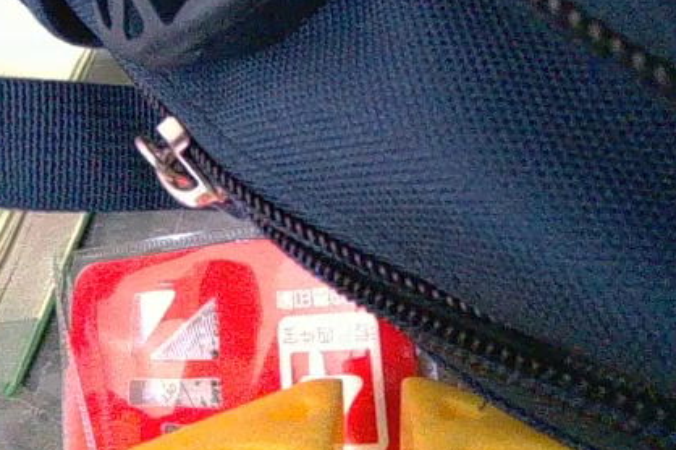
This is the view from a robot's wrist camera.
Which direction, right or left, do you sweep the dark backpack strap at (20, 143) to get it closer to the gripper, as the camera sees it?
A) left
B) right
B
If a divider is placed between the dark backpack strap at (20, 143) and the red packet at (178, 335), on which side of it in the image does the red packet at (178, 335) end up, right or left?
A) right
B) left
A
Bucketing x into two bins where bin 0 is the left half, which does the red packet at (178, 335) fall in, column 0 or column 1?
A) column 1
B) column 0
B
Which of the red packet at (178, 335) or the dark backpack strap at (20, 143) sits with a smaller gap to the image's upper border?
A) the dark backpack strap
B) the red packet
A
